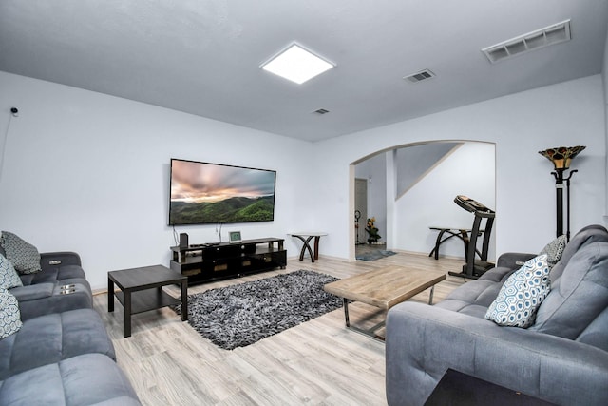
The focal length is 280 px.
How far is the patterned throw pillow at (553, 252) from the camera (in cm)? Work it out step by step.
Opposite edges: (567, 238), (547, 258)
Real size ≈ 25.2 cm
Size in the image = √((567 - 547)² + (258 - 238)²) = 28 px
Distance from the camera = focal length · real size / size in the image = 280 · 25.2 / 28 = 252.0 cm
